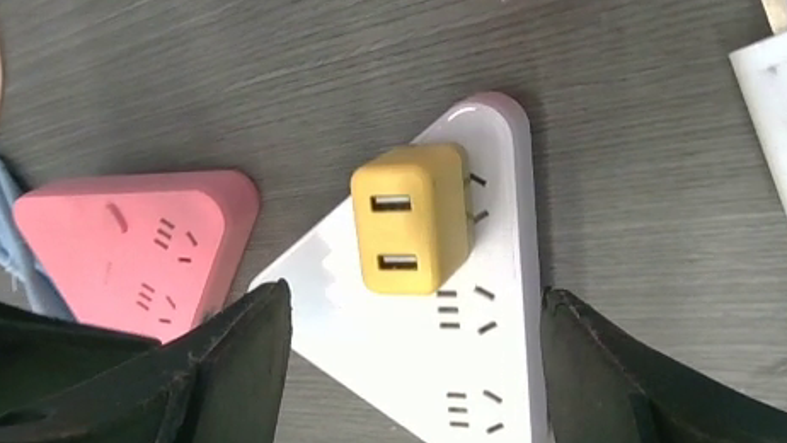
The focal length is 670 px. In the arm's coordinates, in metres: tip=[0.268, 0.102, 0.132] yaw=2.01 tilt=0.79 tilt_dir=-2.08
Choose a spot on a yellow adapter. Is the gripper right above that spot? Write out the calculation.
Yellow adapter: at (411, 195)
Going straight down, the gripper lands at: (575, 199)
Gap right in the image ≈ -0.024 m
Gap up in the image ≈ 0.013 m
Image right, in the arm's axes = (cos(yaw), sin(yaw)) = (cos(2.01), sin(2.01)) = (-0.425, 0.905)
Image up, in the arm's axes = (-sin(yaw), cos(yaw)) = (-0.905, -0.425)
Move = gap right × image right + gap up × image up = -0.024 × (-0.425, 0.905) + 0.013 × (-0.905, -0.425) = (-0.002, -0.027) m
Target = tip + move = (0.268, 0.102) + (-0.002, -0.027) = (0.266, 0.075) m
Distance to move = √((-0.002)² + (-0.027)²) = 0.027 m
Lined up (within 0.02 m)? 0.027 ≥ 0.02, so no
